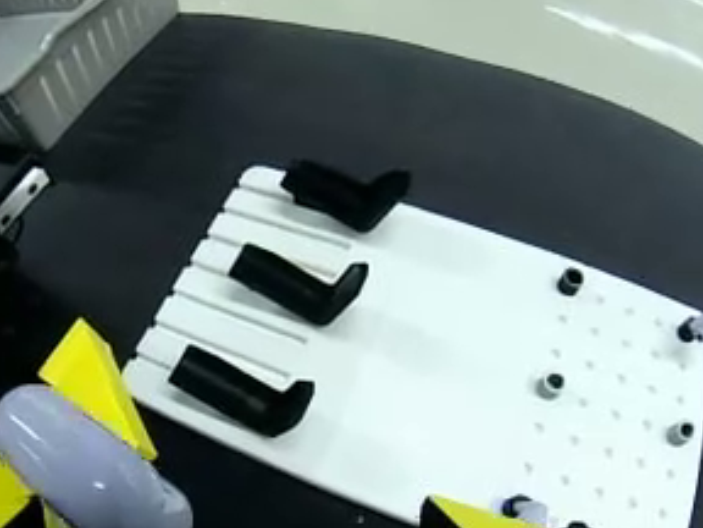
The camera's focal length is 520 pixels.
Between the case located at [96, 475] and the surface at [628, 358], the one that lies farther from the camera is the surface at [628, 358].
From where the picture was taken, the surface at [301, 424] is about 224 millimetres away.
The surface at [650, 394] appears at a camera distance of 229 millimetres.
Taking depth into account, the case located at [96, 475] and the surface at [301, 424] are 137 millimetres apart.
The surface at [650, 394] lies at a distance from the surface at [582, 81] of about 1770 millimetres.
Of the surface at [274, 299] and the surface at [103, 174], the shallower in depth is the surface at [274, 299].
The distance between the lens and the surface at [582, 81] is 1679 millimetres.
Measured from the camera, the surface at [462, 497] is 206 millimetres away.
